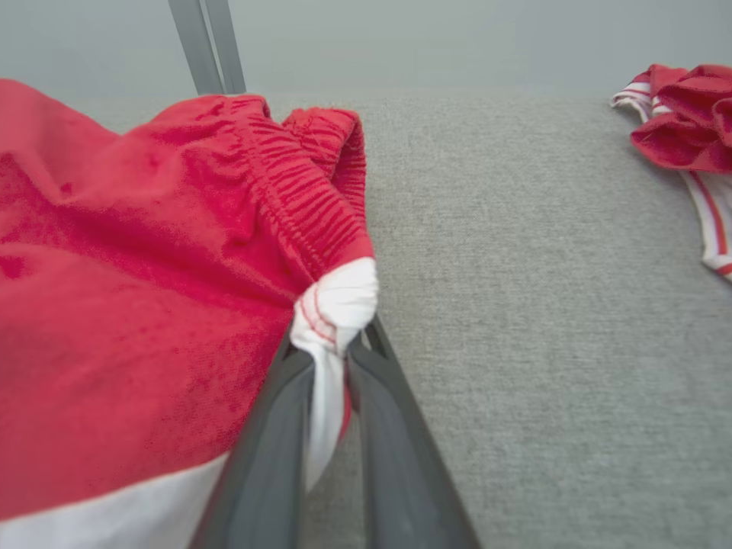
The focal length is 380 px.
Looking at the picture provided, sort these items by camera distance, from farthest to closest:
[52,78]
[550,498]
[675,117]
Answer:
[52,78], [675,117], [550,498]

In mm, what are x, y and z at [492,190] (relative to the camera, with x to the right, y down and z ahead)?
(59, -39, 184)

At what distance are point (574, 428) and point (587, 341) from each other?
0.03 meters

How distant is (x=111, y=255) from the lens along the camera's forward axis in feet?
0.40

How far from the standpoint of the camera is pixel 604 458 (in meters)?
0.11

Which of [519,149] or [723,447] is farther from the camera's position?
[519,149]

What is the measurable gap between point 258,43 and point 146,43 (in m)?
0.16

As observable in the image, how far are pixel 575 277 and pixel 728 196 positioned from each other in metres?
0.08

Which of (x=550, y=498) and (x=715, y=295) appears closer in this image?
(x=550, y=498)

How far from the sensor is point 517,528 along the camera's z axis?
0.10 metres

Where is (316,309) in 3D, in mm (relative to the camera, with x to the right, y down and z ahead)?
(-12, 9, 92)

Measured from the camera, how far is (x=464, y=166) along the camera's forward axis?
0.20 metres

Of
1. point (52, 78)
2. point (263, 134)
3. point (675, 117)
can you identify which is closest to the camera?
point (263, 134)

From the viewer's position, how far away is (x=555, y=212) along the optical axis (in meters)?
0.17

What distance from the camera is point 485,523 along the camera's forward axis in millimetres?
97

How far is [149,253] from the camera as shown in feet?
0.40

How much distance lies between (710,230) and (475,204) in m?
0.09

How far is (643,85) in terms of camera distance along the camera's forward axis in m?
0.25

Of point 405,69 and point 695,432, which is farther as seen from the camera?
point 405,69

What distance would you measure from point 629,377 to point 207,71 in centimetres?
60.8

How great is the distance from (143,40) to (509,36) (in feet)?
1.64

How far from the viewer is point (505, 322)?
5.31 inches

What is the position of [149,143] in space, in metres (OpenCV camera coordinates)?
(-0.085, -0.052, 0.139)
